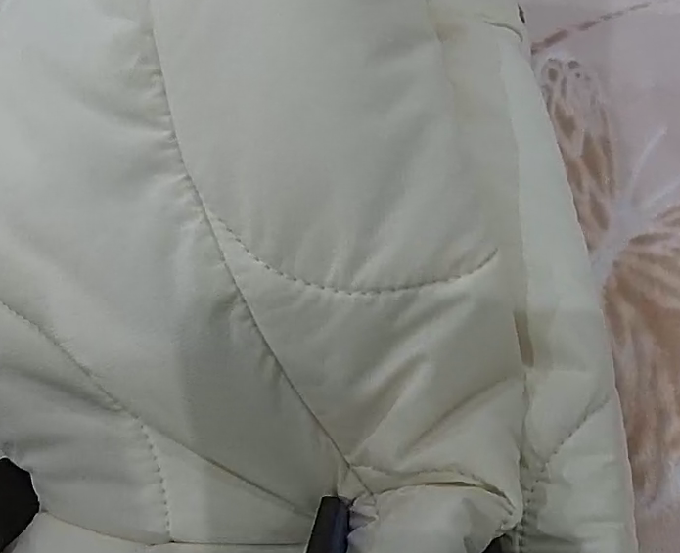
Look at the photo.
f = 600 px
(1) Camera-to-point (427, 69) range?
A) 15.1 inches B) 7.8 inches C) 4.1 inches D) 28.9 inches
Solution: C
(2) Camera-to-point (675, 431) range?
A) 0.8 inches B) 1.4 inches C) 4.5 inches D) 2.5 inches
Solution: C
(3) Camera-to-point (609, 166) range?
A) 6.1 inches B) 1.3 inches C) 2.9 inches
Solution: A
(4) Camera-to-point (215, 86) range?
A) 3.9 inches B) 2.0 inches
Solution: A
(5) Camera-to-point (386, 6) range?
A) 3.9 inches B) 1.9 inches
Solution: A
